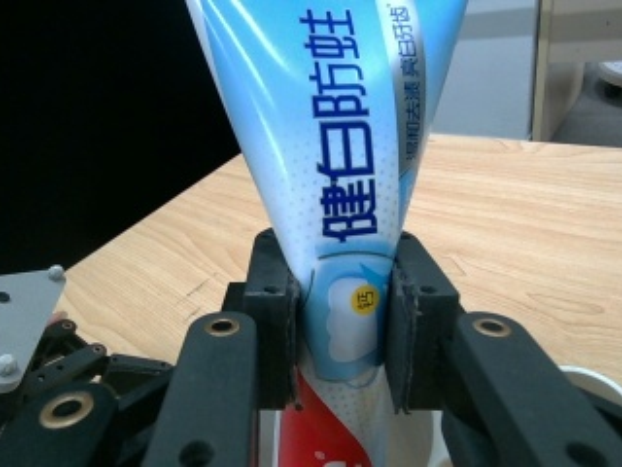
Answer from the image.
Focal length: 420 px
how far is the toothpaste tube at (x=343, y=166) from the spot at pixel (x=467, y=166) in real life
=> It comes to 32.6 cm.
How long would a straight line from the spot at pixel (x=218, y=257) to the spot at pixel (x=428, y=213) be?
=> 17.2 cm or so.
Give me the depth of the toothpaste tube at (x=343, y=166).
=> I'd say 8.1 cm.
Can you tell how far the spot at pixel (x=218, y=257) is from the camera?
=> It's roughly 34.8 cm from the lens.
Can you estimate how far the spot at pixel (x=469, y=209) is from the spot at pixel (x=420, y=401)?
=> Just about 26.8 cm.
